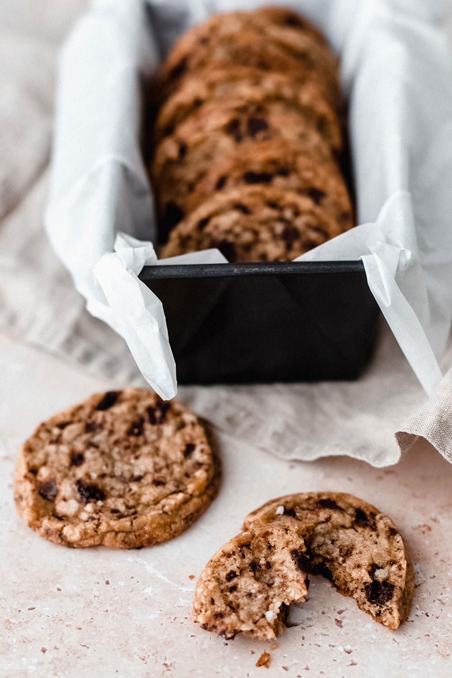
Planning a pinch grasp on the whole chocolate chip cookie at (116, 472): how wide is it? No need to be exact.

9 cm

Planning a pinch grasp on the stack of cookie at (249, 139): how wide is it? No need to be exact.

9 cm

Measure the whole chocolate chip cookie at (116, 472) to the broken cookie half at (347, 549), straight line. No need to be exact.

10 cm

